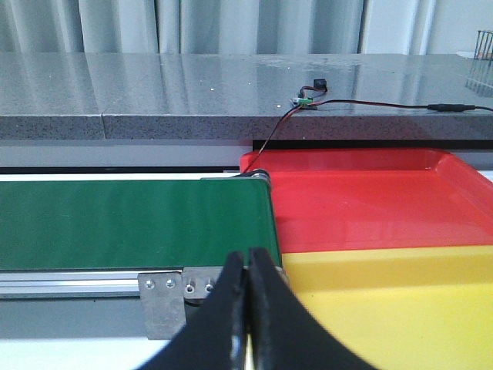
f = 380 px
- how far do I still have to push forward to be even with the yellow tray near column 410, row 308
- 0.182 meters.
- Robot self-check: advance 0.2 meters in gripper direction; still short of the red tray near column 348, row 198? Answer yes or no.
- Yes.
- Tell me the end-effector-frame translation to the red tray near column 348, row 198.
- 0.138 meters to the right, 0.142 meters down and 0.384 meters forward.
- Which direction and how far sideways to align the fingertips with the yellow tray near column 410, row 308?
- 0.144 meters to the right.
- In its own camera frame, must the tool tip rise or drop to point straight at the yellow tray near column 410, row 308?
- Down.
